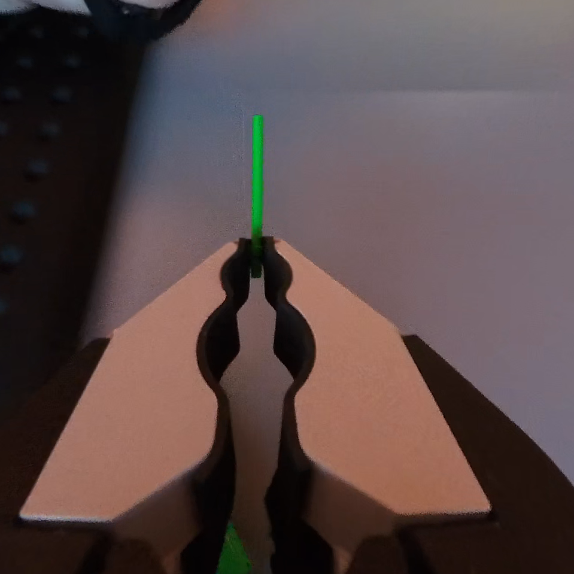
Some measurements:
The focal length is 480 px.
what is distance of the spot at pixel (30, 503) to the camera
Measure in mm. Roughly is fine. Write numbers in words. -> Sixty-four millimetres.
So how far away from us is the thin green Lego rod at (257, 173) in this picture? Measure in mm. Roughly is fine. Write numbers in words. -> One hundred forty-one millimetres.
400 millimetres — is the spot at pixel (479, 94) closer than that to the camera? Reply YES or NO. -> YES.
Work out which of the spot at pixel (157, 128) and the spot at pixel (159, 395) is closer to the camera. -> The spot at pixel (159, 395).
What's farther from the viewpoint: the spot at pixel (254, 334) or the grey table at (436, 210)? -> The grey table at (436, 210).
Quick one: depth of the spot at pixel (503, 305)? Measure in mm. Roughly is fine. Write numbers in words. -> Two hundred three millimetres.
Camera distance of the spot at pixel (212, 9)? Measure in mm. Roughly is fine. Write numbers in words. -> Two hundred eighty millimetres.
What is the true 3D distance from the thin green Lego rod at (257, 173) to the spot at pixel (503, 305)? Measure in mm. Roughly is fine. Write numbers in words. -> One hundred twenty-two millimetres.
